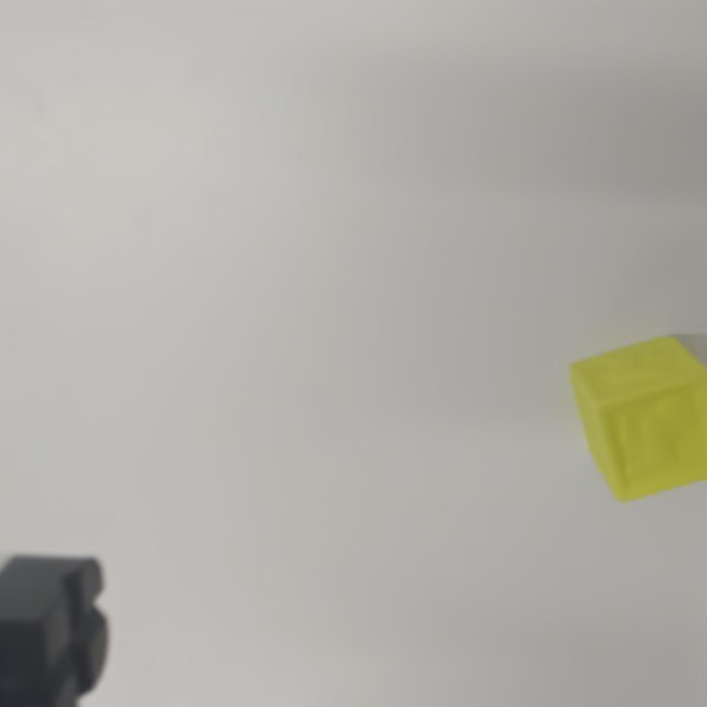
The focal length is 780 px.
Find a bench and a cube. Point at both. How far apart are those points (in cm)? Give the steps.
Bench: at (251, 279), depth ≈ 39.2 cm
Cube: at (650, 418), depth ≈ 36.8 cm
Gap across the image ≈ 20.4 cm
Depth gap = 39.2 - 36.8 = 2.4 cm
Straight-line distance = sqrt(gap across the image^2 + depth gap^2) = sqrt(20.4^2 + 2.4^2) = 20.5 cm
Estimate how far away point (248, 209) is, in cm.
38.1
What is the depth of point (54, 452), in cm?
42.2
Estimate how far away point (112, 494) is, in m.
0.430
